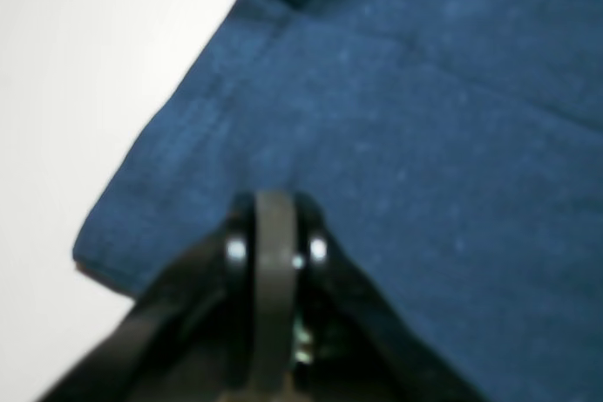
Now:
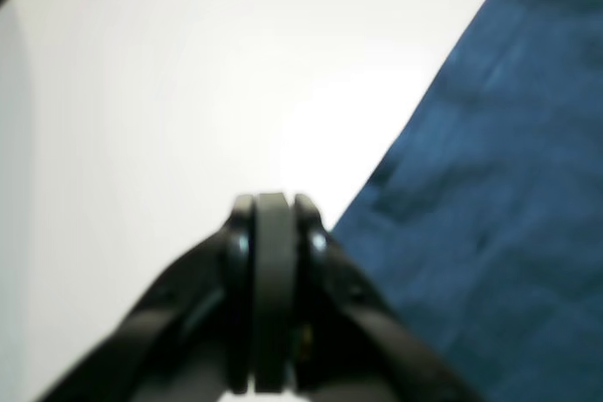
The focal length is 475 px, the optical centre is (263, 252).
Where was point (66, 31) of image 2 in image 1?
out of view
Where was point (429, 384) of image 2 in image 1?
on the gripper
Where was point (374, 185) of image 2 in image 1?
hidden
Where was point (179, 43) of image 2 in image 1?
out of view
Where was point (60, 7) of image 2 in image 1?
out of view
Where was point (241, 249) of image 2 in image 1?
on the gripper
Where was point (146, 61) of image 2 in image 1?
out of view
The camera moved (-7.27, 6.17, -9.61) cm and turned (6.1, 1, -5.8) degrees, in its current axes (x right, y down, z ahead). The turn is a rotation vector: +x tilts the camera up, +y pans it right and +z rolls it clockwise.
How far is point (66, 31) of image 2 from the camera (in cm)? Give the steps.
Match in image 1: out of view, so can't triangulate
Estimated depth: about 26.9 cm
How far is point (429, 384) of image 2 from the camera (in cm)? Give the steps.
Match in image 1: it moves with the camera, so can't triangulate
Estimated depth: about 6.6 cm
